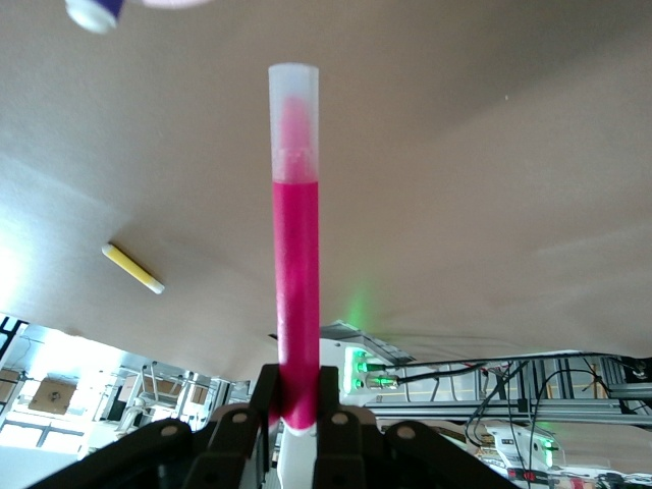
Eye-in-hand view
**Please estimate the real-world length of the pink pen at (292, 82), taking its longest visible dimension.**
roughly 12.6 cm

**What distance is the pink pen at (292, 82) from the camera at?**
roughly 11.3 cm

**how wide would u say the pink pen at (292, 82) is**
roughly 1.4 cm

